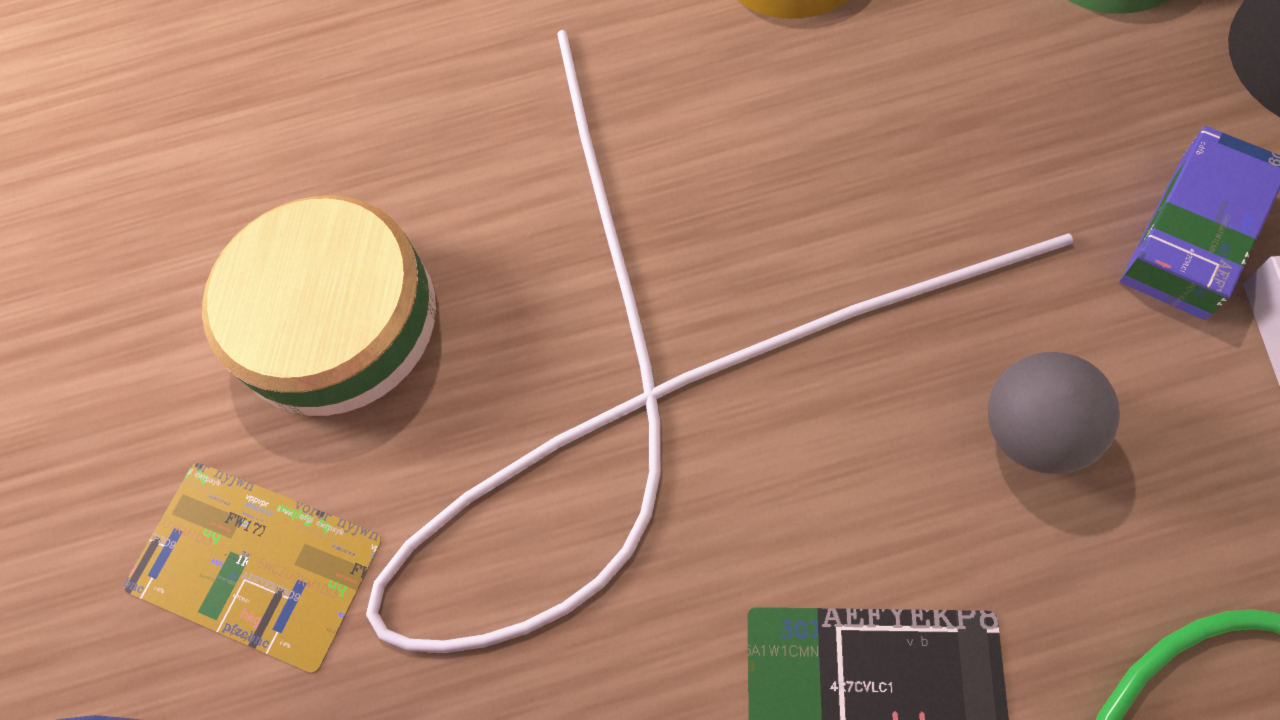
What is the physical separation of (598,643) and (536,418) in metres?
0.089

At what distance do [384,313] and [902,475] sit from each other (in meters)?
0.202

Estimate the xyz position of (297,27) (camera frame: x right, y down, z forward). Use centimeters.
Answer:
(-16.5, -16.0, 47.9)

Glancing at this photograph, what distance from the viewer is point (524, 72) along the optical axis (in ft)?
1.496

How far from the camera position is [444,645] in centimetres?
35.3

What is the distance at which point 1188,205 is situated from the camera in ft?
1.230

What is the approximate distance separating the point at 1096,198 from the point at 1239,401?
0.315 feet

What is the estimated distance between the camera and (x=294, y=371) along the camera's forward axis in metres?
0.367

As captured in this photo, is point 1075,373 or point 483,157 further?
point 483,157

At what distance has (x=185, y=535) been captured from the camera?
1.253 ft

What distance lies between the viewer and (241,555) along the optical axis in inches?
14.83

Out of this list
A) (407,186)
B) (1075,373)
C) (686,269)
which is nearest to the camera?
(1075,373)

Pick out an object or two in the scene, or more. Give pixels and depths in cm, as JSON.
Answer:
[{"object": "can", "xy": [320, 306], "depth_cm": 37.7}, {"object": "ball", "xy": [1053, 413], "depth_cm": 32.9}]

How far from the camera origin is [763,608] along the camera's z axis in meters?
0.352

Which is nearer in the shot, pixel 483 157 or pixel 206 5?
pixel 483 157

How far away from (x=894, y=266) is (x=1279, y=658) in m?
0.189

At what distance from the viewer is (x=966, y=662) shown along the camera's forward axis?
0.339 meters

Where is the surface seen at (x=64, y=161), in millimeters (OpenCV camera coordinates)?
(-266, -92, 460)
